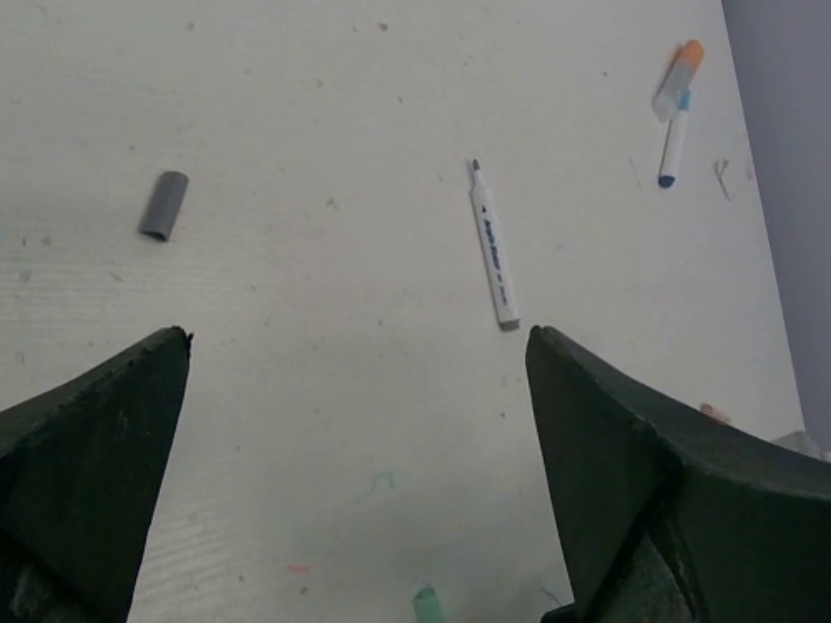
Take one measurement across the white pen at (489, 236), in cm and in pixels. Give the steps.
Real size ≈ 11.1 cm
Endpoints: (473, 162), (510, 329)
Size in the image = sqrt((510 - 473)^2 + (329 - 162)^2) = 171 px
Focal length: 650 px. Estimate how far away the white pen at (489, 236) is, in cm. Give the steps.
Distance = focal length * real size / size in the image = 650 * 11.1 / 171 = 42.2 cm
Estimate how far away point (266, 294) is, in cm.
31.4
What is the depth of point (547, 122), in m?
0.492
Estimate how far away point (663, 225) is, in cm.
57.5
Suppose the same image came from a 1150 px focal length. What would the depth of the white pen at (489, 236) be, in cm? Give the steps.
Distance = focal length * real size / size in the image = 1150 * 11.1 / 171 = 74.6 cm
